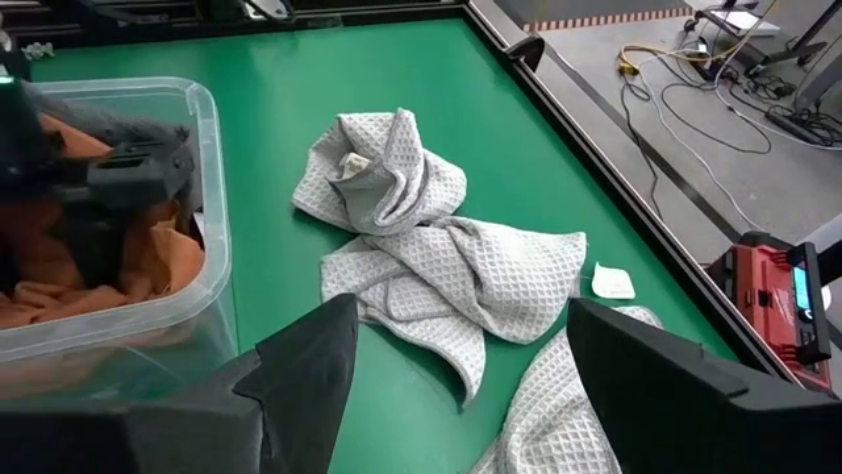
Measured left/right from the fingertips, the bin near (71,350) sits 17.0 cm to the left.
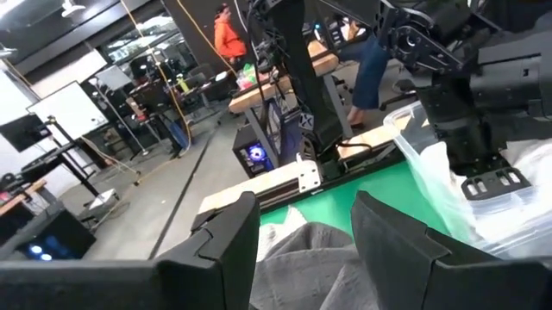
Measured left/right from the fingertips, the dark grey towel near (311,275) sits 2.7 cm to the right.
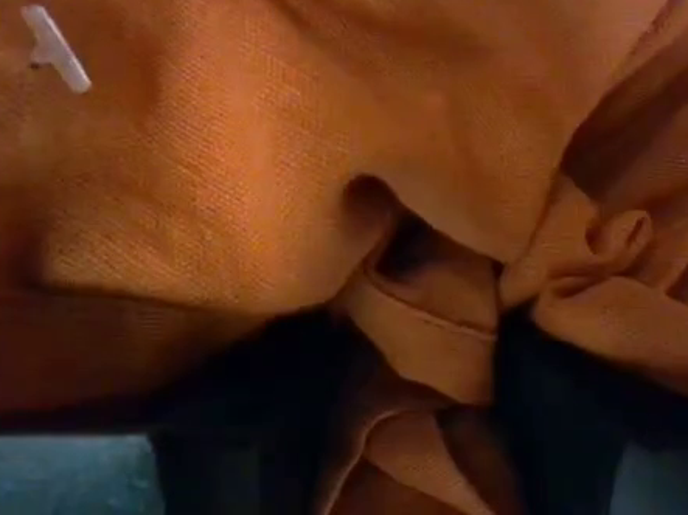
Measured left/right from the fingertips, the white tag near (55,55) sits 5.1 cm to the left.
